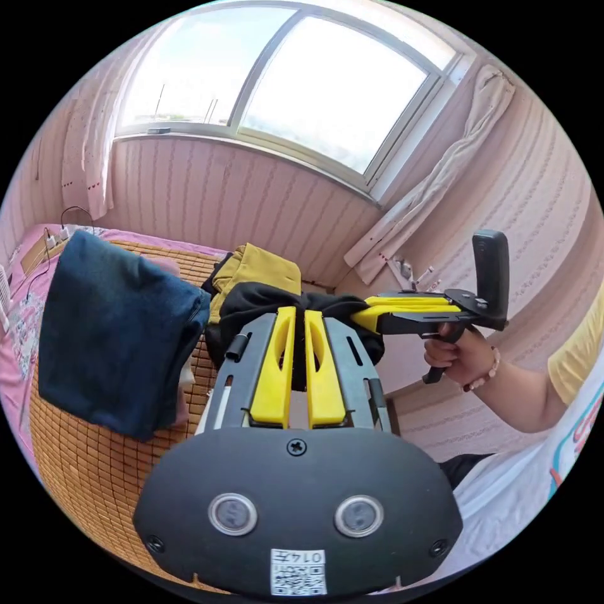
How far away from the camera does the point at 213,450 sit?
0.132 feet

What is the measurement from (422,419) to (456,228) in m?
1.022

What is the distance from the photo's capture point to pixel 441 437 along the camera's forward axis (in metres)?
0.545

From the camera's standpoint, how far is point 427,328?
0.477ft

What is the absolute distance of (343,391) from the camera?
6.8cm

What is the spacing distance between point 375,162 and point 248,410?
1.219 meters

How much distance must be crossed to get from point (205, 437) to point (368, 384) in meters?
0.068

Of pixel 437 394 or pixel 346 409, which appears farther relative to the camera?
pixel 437 394

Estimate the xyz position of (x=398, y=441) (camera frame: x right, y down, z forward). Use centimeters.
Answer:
(3.2, 4.7, 4.3)

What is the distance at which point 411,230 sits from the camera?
0.810 metres

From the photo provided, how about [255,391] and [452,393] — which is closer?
[255,391]

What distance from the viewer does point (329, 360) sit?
8.3 cm

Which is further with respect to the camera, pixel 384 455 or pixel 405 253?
pixel 405 253

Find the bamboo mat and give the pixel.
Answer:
(92,467)

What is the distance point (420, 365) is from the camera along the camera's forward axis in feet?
2.371

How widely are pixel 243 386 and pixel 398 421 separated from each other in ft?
3.727

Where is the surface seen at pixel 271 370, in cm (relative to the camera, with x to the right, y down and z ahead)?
(-1.4, 3.1, 7.6)

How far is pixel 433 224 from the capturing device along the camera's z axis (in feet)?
2.610
